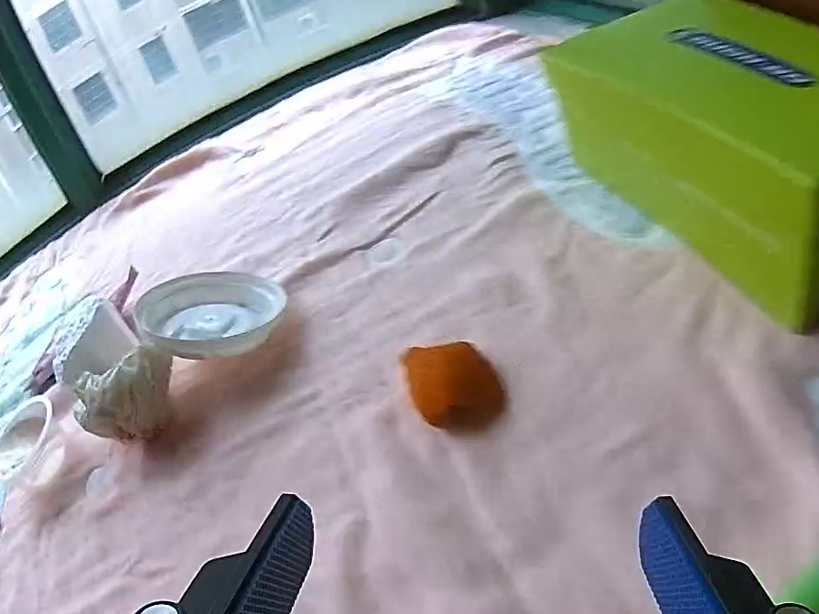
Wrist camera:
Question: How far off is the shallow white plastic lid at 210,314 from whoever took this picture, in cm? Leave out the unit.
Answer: 32.0

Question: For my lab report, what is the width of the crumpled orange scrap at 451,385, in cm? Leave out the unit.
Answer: 4.4

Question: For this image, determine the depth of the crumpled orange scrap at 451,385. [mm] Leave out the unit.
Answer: 244

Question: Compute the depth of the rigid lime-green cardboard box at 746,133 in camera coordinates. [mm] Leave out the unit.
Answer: 203

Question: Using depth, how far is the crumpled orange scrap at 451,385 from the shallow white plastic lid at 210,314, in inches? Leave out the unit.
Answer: 6.9

